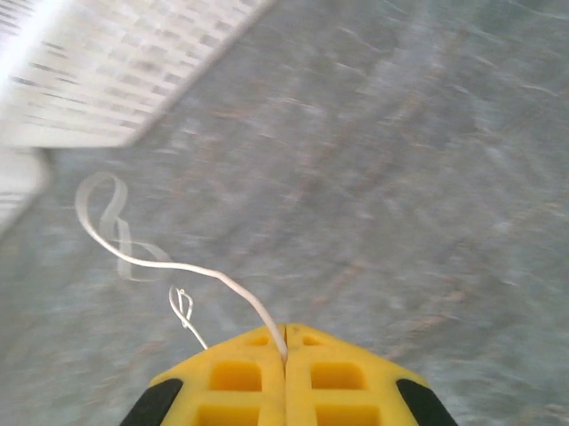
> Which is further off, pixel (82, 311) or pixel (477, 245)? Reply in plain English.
Pixel (82, 311) is deeper.
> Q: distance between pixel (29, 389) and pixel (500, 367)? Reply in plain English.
31.3 centimetres
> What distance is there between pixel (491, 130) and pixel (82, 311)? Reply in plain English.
About 27.5 centimetres.
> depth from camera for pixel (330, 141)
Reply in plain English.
Pixel (330, 141) sits about 17.8 centimetres away.
